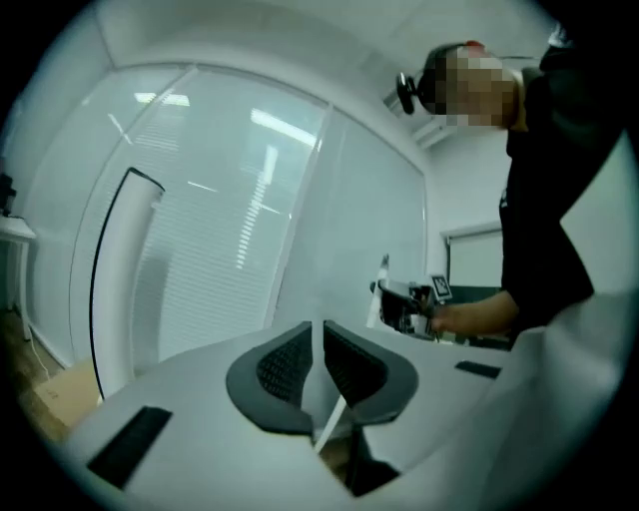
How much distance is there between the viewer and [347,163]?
34.38 inches

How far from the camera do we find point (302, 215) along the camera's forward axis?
0.727 meters

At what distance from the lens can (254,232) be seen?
0.630 m

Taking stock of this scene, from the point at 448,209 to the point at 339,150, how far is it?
1254mm

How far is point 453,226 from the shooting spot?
1148 millimetres

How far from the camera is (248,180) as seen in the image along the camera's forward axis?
0.629 meters

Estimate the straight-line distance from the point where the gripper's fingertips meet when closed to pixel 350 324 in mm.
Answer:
776

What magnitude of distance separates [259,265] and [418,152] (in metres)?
1.926

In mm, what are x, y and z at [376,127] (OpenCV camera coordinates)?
(505, -1093, 1029)

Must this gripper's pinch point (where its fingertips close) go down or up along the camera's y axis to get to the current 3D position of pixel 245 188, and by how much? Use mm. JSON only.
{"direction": "up", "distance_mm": 354}

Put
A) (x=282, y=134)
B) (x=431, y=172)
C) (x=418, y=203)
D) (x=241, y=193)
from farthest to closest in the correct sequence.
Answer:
(x=431, y=172), (x=418, y=203), (x=282, y=134), (x=241, y=193)

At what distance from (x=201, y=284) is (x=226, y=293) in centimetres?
11.1

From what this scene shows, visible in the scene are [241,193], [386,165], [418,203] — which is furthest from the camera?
[418,203]

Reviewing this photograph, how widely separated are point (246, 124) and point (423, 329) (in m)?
1.135

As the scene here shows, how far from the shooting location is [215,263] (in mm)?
553

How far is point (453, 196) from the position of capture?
1.175m

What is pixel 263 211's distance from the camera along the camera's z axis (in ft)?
2.135

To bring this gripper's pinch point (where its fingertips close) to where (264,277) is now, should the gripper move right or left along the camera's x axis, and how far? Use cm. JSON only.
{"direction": "left", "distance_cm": 24.5}

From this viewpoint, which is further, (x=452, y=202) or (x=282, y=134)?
(x=452, y=202)

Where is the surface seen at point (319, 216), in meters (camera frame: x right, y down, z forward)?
(0.003, -0.193, 0.764)

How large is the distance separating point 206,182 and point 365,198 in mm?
884

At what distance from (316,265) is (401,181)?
3.402 ft

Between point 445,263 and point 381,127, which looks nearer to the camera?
point 381,127

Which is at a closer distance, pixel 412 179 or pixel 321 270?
pixel 321 270

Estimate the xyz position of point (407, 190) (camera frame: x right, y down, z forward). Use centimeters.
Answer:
(76.0, -53.9, 111.7)

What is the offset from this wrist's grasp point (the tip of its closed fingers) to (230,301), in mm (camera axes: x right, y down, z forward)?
(-377, 151, 452)

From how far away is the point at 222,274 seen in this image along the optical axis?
561 millimetres
